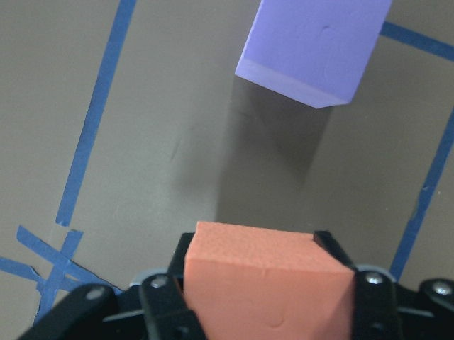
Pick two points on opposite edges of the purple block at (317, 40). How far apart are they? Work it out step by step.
Real size ≈ 6.2 cm
Edge pixels: (256, 16), (368, 60)
Size in the image = √((368 - 256)² + (60 - 16)²) = 120 px
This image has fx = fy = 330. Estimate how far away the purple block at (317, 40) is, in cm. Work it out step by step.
Distance = focal length × real size / size in the image = 330 × 6.2 / 120 = 17.1 cm
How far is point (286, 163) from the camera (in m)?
0.238
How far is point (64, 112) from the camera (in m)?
0.229
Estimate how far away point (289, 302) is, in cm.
11.6
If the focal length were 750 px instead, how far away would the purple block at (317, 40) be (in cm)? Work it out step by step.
Distance = focal length × real size / size in the image = 750 × 6.2 / 120 = 38.8 cm
